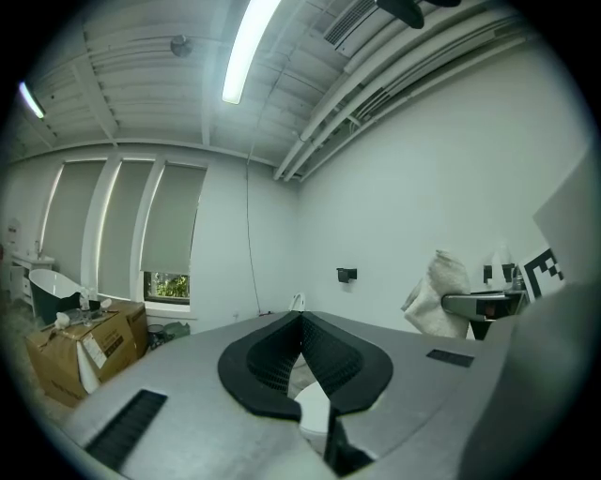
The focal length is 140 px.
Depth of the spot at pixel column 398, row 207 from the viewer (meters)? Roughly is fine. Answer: Roughly 0.99 meters from the viewpoint.
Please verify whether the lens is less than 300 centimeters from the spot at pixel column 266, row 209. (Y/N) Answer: Y
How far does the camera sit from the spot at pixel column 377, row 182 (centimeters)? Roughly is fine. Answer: 117 centimeters or so.
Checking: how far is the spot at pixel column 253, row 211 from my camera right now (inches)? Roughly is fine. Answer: Roughly 83 inches.
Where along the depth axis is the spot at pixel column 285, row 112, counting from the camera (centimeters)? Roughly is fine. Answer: Around 142 centimeters.
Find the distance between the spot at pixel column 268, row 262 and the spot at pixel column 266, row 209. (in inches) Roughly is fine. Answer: roughly 33 inches
